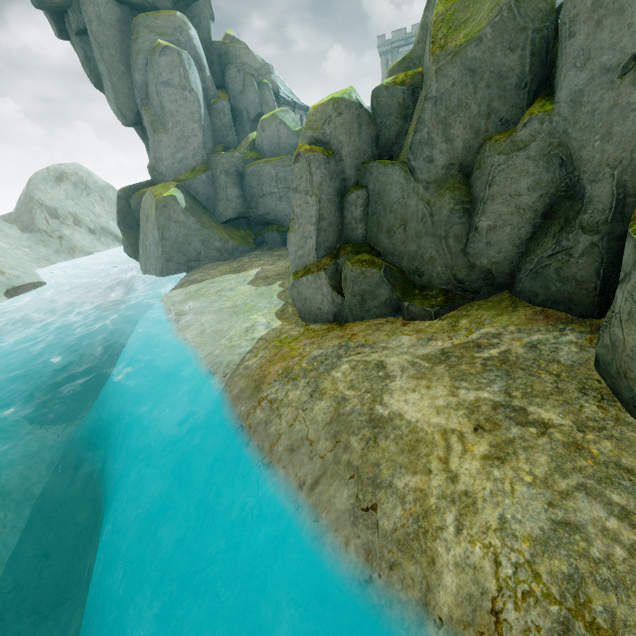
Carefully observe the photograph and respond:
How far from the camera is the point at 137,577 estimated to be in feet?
19.2

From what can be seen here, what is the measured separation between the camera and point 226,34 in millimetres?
26750

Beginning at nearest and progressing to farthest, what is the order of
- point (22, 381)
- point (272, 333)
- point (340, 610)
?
point (340, 610), point (272, 333), point (22, 381)

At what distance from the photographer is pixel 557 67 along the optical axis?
17.9 ft

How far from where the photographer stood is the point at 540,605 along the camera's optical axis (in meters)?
3.04

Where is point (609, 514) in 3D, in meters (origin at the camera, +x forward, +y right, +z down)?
(3.23, 2.96, 1.99)

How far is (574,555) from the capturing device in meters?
3.08

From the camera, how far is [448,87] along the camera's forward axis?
6.56 m

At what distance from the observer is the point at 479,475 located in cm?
387

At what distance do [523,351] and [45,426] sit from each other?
21.0m

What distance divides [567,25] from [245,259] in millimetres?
18695

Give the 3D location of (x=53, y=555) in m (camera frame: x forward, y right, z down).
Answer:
(11.27, -9.39, 8.40)

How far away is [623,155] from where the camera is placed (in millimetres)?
4641

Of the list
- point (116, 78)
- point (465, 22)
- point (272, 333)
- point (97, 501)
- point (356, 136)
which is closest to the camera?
point (465, 22)

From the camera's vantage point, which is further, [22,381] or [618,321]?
[22,381]

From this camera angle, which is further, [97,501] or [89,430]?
[89,430]

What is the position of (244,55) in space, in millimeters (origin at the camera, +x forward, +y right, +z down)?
(25781, -5922, -21310)

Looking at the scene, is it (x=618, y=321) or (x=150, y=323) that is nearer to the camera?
(x=618, y=321)

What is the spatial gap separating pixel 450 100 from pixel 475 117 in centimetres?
64

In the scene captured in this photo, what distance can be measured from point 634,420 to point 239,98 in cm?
3163

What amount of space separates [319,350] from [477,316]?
3.56 m

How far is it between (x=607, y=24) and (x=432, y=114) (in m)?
2.90

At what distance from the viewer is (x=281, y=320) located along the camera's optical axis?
10.5 metres
